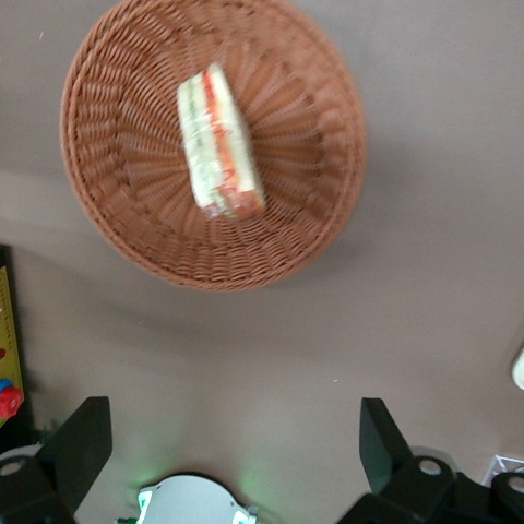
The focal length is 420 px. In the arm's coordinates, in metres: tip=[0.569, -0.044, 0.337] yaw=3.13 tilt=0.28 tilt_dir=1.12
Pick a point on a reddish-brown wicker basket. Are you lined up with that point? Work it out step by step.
Reddish-brown wicker basket: at (293, 86)
Where the gripper would land: (292, 195)
Error right in the picture: about 0.000 m
Error up in the picture: about 0.109 m
Picture right, in the arm's axes = (cos(yaw), sin(yaw)) = (cos(3.13), sin(3.13)) = (-1.000, 0.012)
Picture up, in the arm's axes = (-sin(yaw), cos(yaw)) = (-0.012, -1.000)
Move = error right * picture right + error up * picture up = 0.000 * (-1.000, 0.012) + 0.109 * (-0.012, -1.000) = (-0.001, -0.109) m
Goal = tip + move = (0.569, -0.044) + (-0.001, -0.109) = (0.568, -0.153) m
Distance to move = sqrt((-0.001)^2 + (-0.109)^2) = 0.109 m
Lined up (within 0.02 m)? 0.109 >= 0.02, so no
